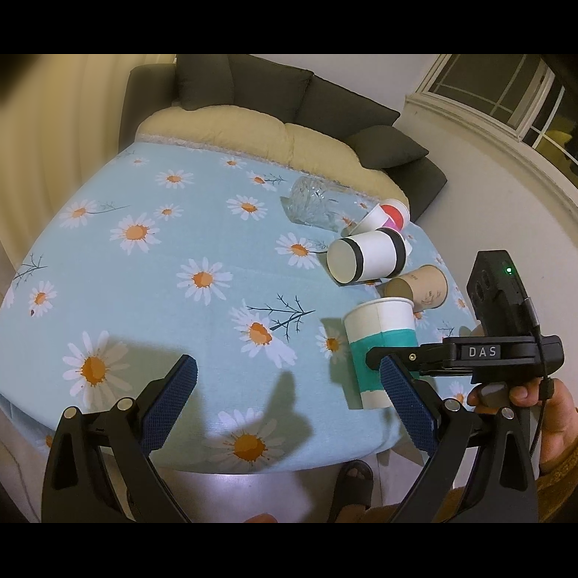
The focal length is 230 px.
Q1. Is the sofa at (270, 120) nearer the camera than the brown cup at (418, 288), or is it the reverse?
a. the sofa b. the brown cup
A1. b

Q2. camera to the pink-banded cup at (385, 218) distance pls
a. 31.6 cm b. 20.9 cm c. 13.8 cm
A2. a

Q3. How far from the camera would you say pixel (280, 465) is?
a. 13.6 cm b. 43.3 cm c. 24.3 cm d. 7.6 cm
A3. a

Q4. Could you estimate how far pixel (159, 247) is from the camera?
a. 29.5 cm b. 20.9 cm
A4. b

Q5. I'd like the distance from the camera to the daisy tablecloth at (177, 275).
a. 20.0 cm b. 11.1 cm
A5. a

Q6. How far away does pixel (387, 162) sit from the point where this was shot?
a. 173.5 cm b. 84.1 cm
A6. b

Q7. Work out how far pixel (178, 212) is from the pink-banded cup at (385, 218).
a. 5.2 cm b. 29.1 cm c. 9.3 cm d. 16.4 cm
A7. b

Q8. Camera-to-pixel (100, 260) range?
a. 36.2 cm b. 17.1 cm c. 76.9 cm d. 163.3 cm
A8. b

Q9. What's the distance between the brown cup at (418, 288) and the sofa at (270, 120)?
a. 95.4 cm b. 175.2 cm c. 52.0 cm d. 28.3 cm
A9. a

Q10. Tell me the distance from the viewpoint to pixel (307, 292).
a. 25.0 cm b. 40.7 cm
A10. a

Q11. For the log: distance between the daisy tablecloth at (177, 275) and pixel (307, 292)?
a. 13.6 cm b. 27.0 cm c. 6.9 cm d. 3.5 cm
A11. a

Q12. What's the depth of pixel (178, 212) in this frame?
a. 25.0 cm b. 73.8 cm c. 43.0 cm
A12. a

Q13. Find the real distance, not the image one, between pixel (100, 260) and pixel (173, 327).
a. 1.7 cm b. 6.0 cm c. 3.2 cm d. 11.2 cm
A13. d

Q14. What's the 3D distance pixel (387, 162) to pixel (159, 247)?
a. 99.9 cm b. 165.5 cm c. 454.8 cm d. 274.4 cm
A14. a

